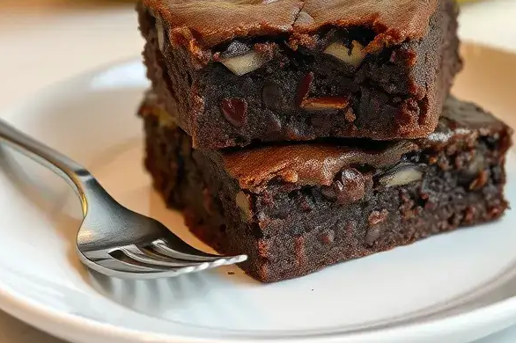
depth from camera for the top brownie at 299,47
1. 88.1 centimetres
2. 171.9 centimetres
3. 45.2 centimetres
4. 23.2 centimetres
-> 3. 45.2 centimetres
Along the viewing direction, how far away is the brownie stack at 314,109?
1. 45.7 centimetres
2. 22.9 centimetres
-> 1. 45.7 centimetres
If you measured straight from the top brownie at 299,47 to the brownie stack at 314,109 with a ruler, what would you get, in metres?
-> 0.017 metres
